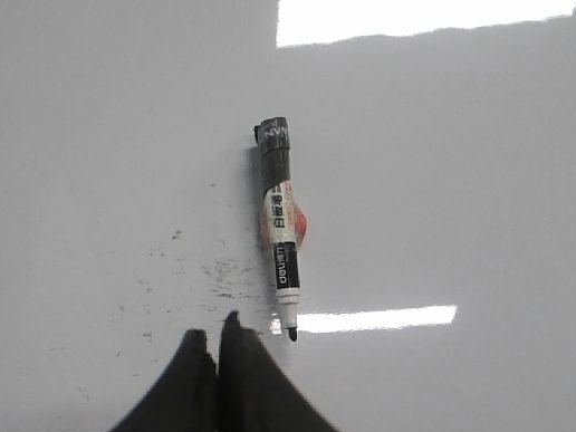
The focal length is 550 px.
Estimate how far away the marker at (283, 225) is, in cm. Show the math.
True size ≈ 13.6 cm
Edge pixels: (275, 117), (292, 340)
Apparent size = √((292 − 275)² + (340 − 117)²) = 224 px
Depth = focal length × true size / apparent size = 550 × 13.6 / 224 = 33.4 cm
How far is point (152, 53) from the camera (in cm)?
38.0
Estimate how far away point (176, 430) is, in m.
0.077
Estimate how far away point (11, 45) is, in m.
0.384
